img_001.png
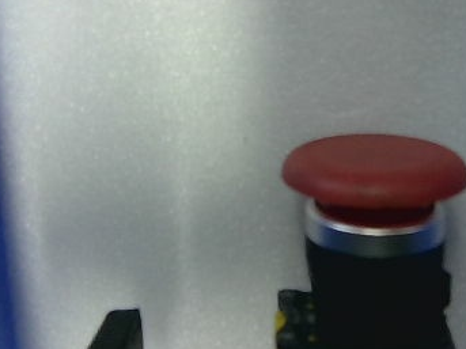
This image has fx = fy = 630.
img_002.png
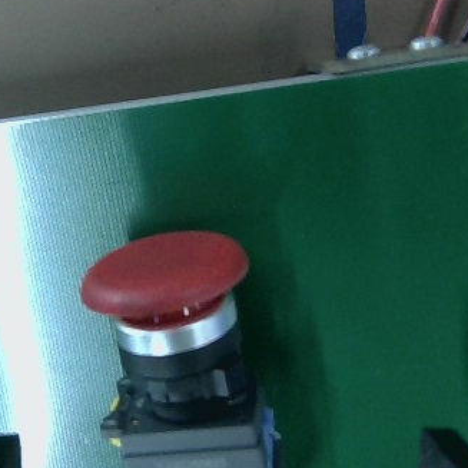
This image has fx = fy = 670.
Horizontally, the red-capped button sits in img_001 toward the right.
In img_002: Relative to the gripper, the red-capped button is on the left.
